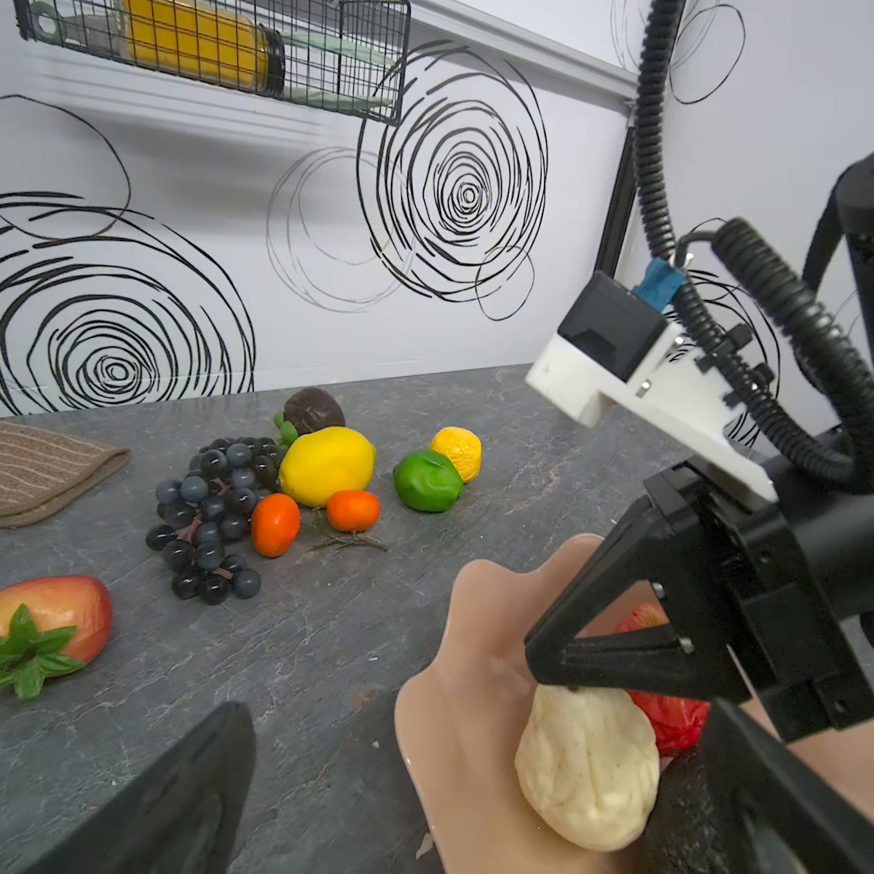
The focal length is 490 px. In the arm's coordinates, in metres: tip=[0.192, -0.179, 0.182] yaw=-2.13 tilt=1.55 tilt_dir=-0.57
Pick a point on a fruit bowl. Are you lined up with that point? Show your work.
Fruit bowl: at (467, 702)
Spot straight below the gripper: below the image
Gap right in the image ≈ 0.020 m
Gap up in the image ≈ 0.113 m
Image right, in the arm's axes = (cos(yaw), sin(yaw)) = (cos(-2.13), sin(-2.13)) = (-0.531, -0.848)
Image up, in the arm's axes = (-sin(yaw), cos(yaw)) = (0.848, -0.531)
Move = gap right · image right + gap up · image up = 0.020 · (-0.531, -0.848) + 0.113 · (0.848, -0.531) = (0.085, -0.077) m
New position = tip + move = (0.192, -0.179) + (0.085, -0.077) = (0.277, -0.256) m
Distance to move = √(0.085² + (-0.077)²) = 0.115 m
Lined up (within 0.02 m)? 0.115 ≥ 0.02, so no
